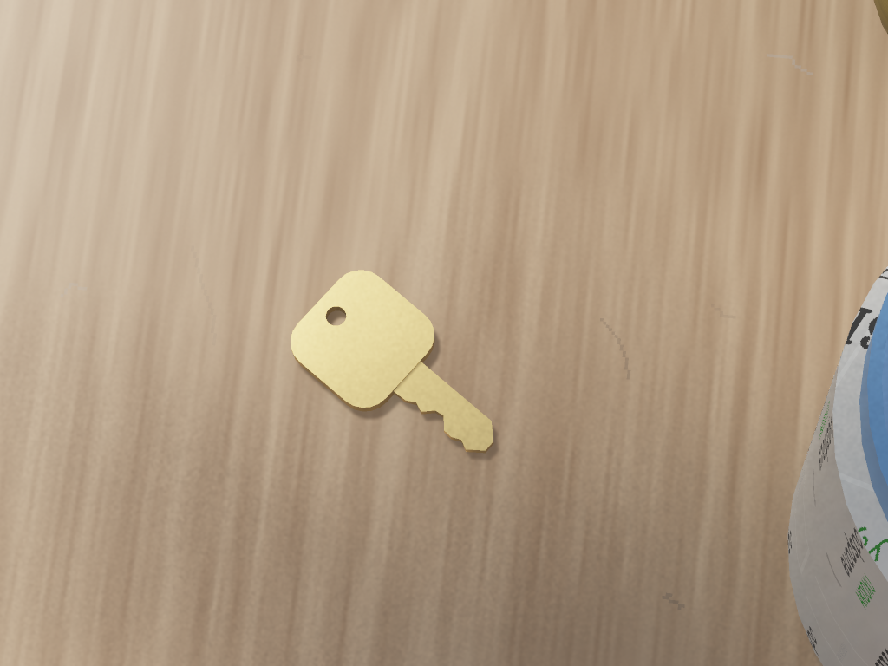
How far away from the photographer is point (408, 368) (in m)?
0.546

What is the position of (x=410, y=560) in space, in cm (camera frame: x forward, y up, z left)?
(53.8, -4.3, 0.6)

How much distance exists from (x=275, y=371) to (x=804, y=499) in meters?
0.112

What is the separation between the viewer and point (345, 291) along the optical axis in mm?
551

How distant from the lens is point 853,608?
1.548 ft

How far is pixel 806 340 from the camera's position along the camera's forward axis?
548mm

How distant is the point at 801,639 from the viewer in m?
0.531

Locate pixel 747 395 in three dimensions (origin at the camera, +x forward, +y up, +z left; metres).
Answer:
(0.545, -0.012, -0.059)

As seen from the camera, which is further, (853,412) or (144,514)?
(144,514)

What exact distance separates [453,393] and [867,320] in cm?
11.7

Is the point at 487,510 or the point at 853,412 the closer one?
the point at 853,412

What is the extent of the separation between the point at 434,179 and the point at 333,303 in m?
0.033

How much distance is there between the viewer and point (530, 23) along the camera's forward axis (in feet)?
1.869

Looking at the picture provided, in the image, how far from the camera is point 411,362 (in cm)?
54.6

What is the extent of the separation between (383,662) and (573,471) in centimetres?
5.2

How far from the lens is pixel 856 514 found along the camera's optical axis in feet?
1.449

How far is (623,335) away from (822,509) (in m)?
0.090

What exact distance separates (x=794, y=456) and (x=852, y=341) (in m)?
0.094

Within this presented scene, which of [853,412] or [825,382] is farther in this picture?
[825,382]

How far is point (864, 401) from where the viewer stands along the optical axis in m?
0.434

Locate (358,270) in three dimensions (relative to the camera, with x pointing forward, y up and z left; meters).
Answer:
(0.552, 0.012, 0.017)
